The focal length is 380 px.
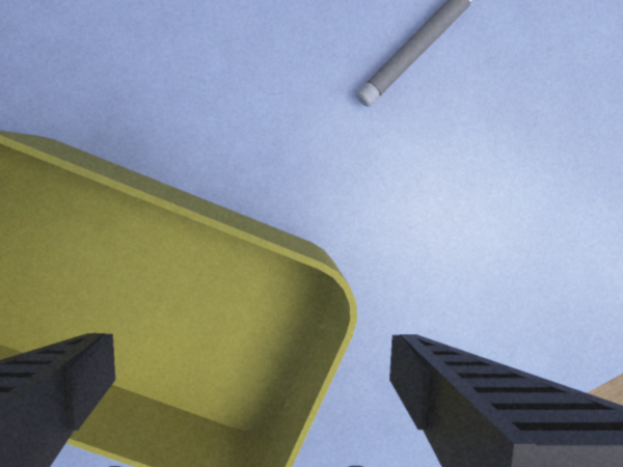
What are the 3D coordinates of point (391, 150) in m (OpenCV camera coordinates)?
(0.046, -0.049, 0.228)

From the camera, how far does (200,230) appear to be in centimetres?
22.1

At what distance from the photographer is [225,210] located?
0.21 metres

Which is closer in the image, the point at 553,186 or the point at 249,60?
the point at 249,60

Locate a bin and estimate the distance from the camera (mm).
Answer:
[127, 270], 220 mm

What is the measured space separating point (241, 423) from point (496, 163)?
22.8cm

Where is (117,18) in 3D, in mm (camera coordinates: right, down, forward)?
(-108, -120, 199)

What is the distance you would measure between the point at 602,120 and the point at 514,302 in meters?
0.12

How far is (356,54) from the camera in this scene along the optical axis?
0.22 meters

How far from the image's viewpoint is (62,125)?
0.20 m

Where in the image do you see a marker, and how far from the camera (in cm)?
[417, 45], 20.8 cm

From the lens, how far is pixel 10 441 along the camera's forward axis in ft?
0.21

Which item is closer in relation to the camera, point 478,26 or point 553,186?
point 478,26

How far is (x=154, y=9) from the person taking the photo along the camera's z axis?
0.20 metres

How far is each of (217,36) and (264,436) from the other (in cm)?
24.1

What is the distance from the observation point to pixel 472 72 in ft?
0.74

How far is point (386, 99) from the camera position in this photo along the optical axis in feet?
0.73

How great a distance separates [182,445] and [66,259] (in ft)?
0.42
